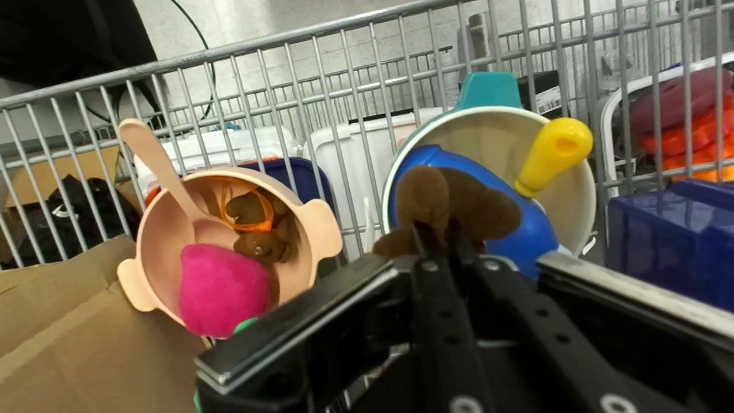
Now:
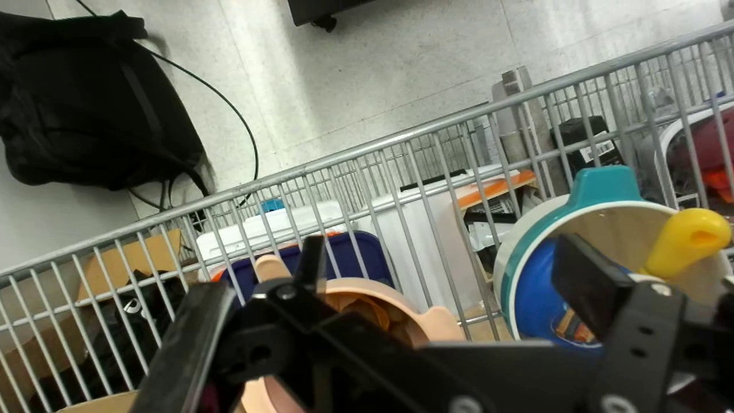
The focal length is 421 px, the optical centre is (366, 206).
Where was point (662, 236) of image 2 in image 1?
[534, 146]
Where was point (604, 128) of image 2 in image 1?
[556, 85]
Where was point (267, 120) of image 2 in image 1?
[227, 41]
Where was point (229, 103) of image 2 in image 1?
[187, 17]
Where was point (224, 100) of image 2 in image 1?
[183, 12]
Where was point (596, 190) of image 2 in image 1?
[478, 95]
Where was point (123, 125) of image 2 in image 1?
[61, 20]
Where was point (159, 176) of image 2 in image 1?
hidden
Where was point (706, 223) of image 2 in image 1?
[571, 132]
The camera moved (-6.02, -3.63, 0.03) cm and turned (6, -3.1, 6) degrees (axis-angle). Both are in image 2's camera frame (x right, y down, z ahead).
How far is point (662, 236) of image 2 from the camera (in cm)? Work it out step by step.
Match in image 1: (534, 146)
Lens distortion: small
Without the rotation = (534, 146) rotated by (-6, 3.1, -6) degrees = (554, 171)
Disparity in x = 554 − 662 = -108 px
Pixels from centre = 554 − 366 = 188 px
Depth = (focal length × move right − pixels from centre × move ahead) / disparity = (421 × (-6.02) − 188 × 0.03) / (-108) = (-2534.42 − 5.64) / (-108) = -2540.06 / (-108) = 23.5 cm
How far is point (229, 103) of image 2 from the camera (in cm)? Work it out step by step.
Match in image 1: (187, 17)
Lens distortion: small
Without the rotation = (187, 17) rotated by (-6, 3.1, -6) degrees = (204, 88)
Disparity in x = 204 − 229 = -25 px
Pixels from centre = 204 − 366 = -162 px
Depth = (focal length × move right − pixels from centre × move ahead) / disparity = (421 × (-6.02) − (-162) × 0.03) / (-25) = (-2534.42 − (-4.86)) / (-25) = -2529.56 / (-25) = 101.2 cm
